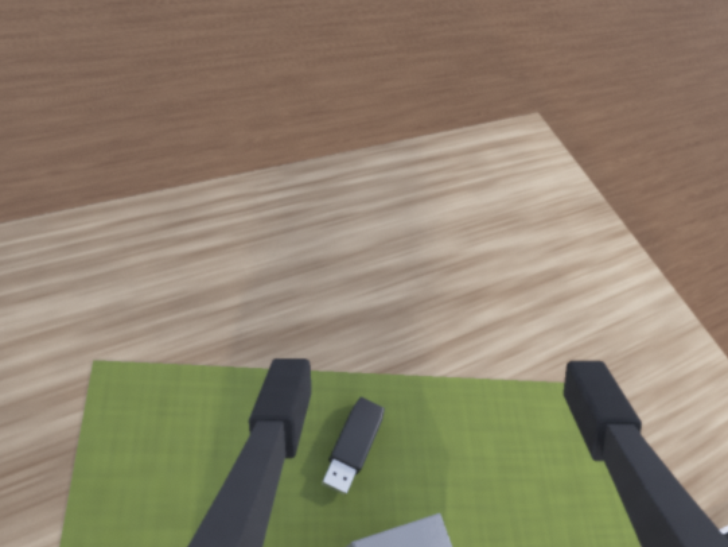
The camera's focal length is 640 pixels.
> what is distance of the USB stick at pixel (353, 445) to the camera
0.304 metres.
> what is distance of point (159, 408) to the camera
0.302 metres.
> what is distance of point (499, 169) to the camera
0.451 metres.
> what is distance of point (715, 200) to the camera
1.568 metres.
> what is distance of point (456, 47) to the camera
1.629 metres.
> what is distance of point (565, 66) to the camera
1.712 metres.
